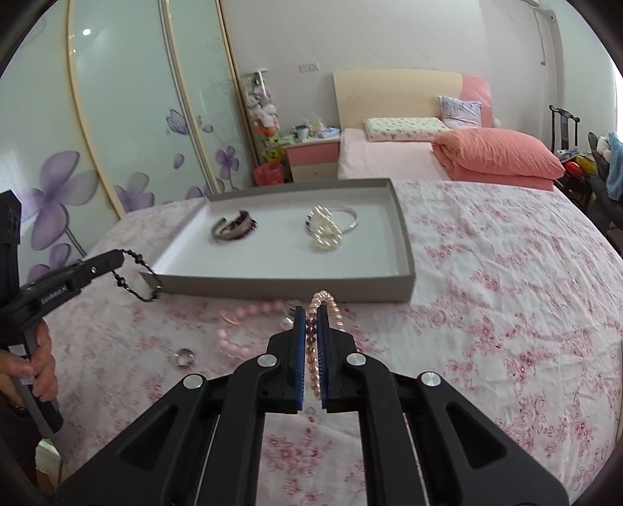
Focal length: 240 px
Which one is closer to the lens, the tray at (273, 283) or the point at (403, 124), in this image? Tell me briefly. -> The tray at (273, 283) sits closer.
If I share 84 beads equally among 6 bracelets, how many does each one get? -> 14 beads
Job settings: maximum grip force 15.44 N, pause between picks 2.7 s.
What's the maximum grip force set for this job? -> The maximum grip force is set to 15.44 N.
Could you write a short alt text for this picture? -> Black grippers handle beaded jewellery beside a shallow tray on a floral-covered surface in a bedroom.
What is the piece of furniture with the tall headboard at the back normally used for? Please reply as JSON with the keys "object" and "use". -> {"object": "bed", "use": "sleeping and resting"}
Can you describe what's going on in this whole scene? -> In a bedroom, two black grippers are holding beaded jewellery over a surface covered with a pink and white floral cloth. A shallow grey-edged tray with a white inside holds a few more pieces, while others lie on the cloth. Behind are a bed with pink bedding and glossy panels decorated with purple flowers.
